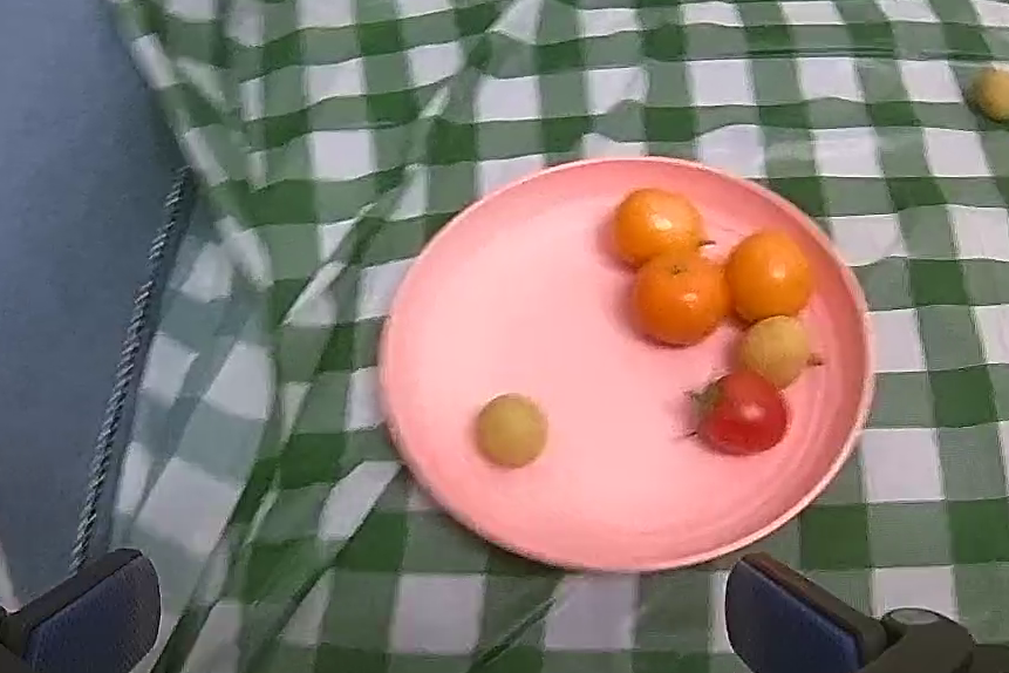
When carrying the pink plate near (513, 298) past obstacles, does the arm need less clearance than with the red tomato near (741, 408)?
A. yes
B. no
B
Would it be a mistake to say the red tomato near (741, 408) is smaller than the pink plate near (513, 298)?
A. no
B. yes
A
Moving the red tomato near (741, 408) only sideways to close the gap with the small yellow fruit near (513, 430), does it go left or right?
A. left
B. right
A
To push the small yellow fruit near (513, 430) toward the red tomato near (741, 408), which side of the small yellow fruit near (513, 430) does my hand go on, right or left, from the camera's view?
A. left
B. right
A
